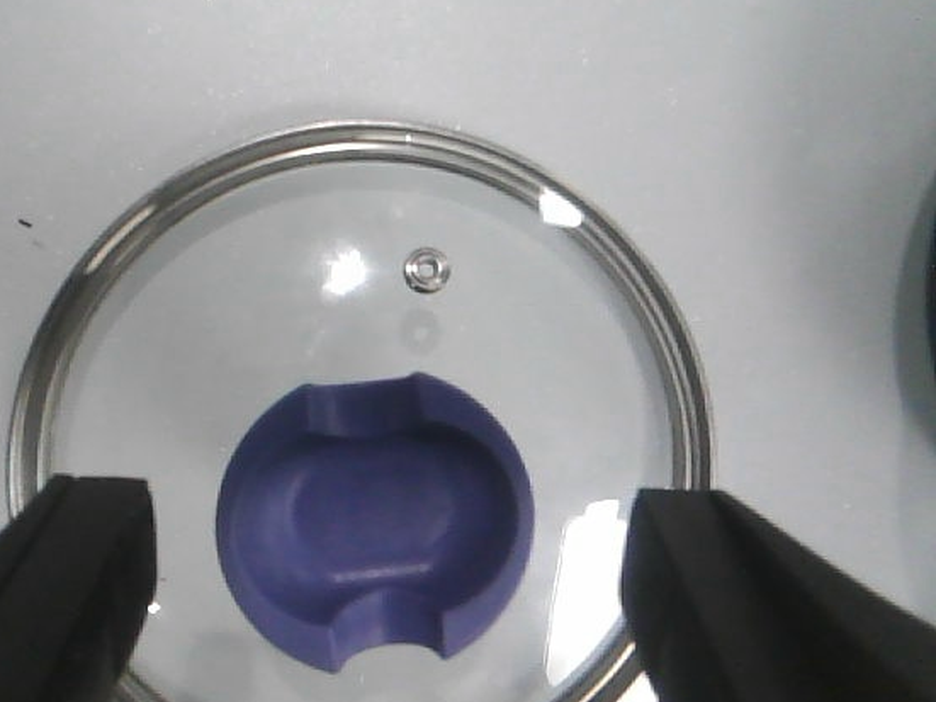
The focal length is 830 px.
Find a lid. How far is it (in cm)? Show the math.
Location: (355, 311)
Opposite edges: (11, 457), (709, 457)
Span in the image = 709 − 11 = 698 px
True span ≈ 17.6 cm
Distance from the camera = focal length × true span / span in the image = 830 × 17.6 / 698 = 20.9 cm
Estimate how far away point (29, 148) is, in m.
0.209
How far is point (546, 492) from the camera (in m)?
0.221
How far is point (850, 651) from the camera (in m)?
0.073
